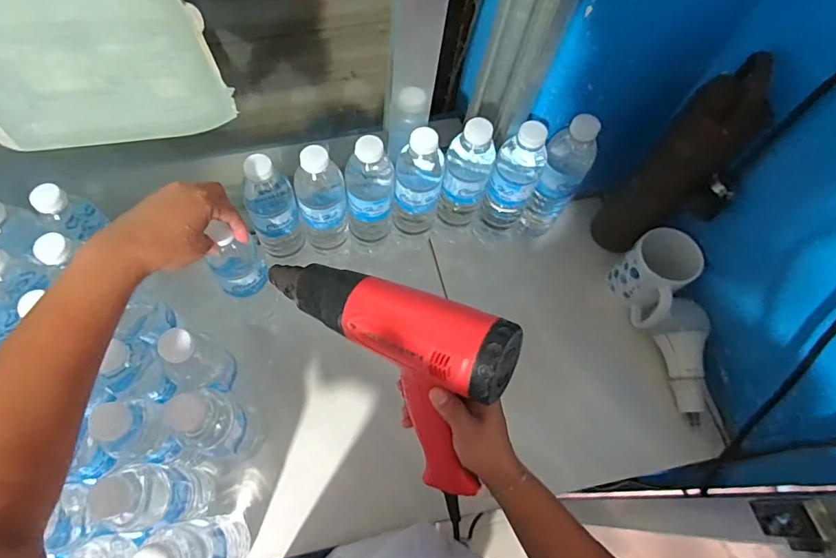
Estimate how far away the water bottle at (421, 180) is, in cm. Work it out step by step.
Edge pixels: (421, 127), (416, 235)
Physical size ≈ 14.0 cm
Size in the image = √((421 - 416)² + (235 - 127)²) = 108 px
Focal length ≈ 460 px
Distance from the camera = focal length × physical size / size in the image = 460 × 14.0 / 108 = 59.6 cm
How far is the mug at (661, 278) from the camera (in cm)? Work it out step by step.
Edge pixels: (699, 246), (629, 317)
Physical size ≈ 13.2 cm
Size in the image = √((699 - 629)² + (317 - 246)²) = 100 px
Distance from the camera = focal length × physical size / size in the image = 460 × 13.2 / 100 = 60.7 cm
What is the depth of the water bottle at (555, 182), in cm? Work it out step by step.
Edge pixels: (584, 113), (541, 235)
Physical size ≈ 16.9 cm
Size in the image = √((584 - 541)² + (235 - 113)²) = 129 px
Distance from the camera = focal length × physical size / size in the image = 460 × 16.9 / 129 = 60.3 cm
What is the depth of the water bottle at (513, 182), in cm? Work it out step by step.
Edge pixels: (536, 120), (493, 231)
Physical size ≈ 15.8 cm
Size in the image = √((536 - 493)² + (231 - 120)²) = 119 px
Distance from the camera = focal length × physical size / size in the image = 460 × 15.8 / 119 = 61.1 cm
